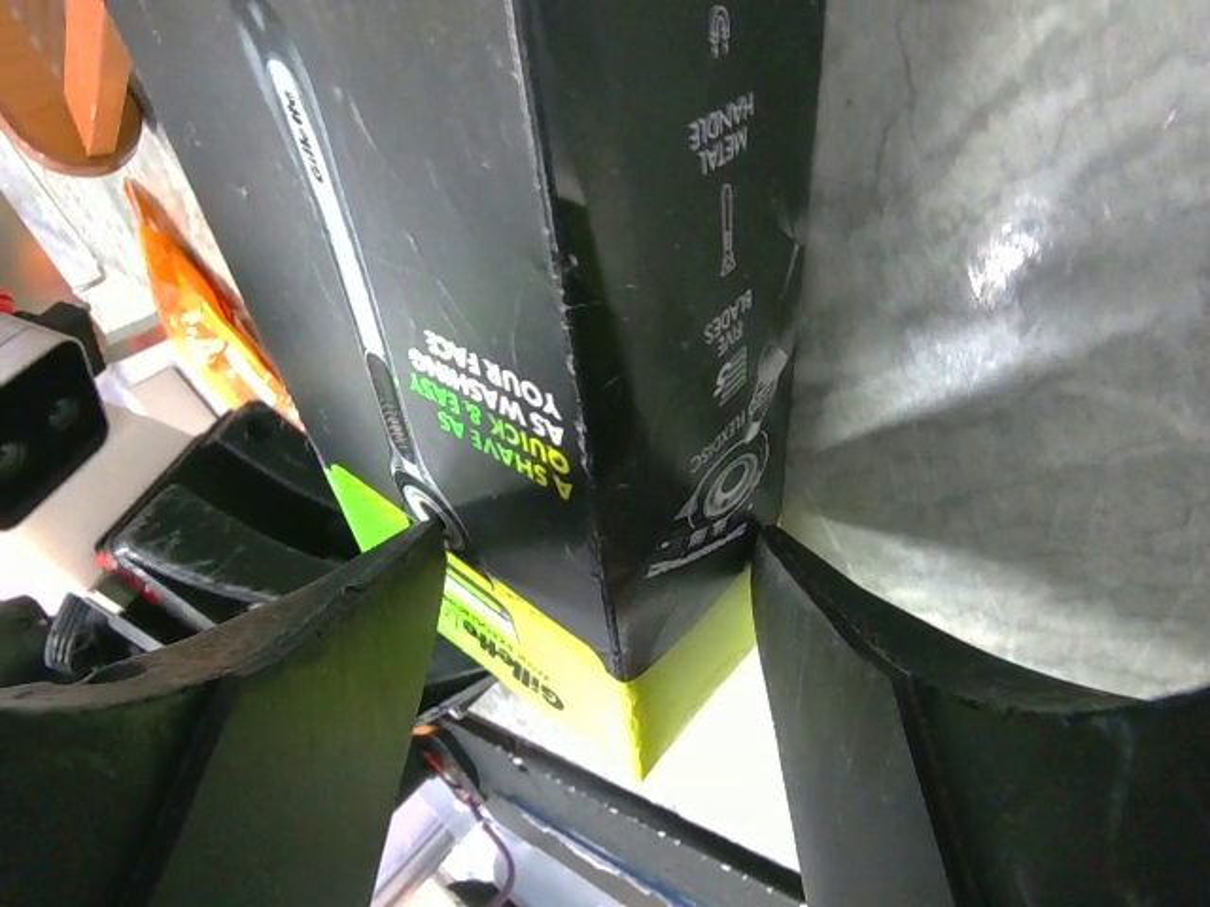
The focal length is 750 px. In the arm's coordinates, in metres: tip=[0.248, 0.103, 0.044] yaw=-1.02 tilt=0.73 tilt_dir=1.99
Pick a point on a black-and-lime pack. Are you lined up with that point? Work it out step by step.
Black-and-lime pack: pixel (505, 222)
Spot straight below the gripper: (699, 450)
Offset right in the image ≈ 0.007 m (measured parallel to the ground, though from here the point appears left of the landing spot)
Offset up in the image ≈ 0.079 m
Image right, in the arm's axes = (cos(yaw), sin(yaw)) = (cos(-1.02), sin(-1.02)) = (0.523, -0.852)
Image up, in the arm's axes = (-sin(yaw), cos(yaw)) = (0.852, 0.523)
Move = offset right · image right + offset up · image up = 0.007 · (0.523, -0.852) + 0.079 · (0.852, 0.523) = (0.071, 0.035) m
New position = tip + move = (0.248, 0.103) + (0.071, 0.035) = (0.319, 0.138) m
Distance to move = √(0.071² + 0.035²) = 0.079 m
Lined up (within 0.02 m)? 0.079 ≥ 0.02, so no
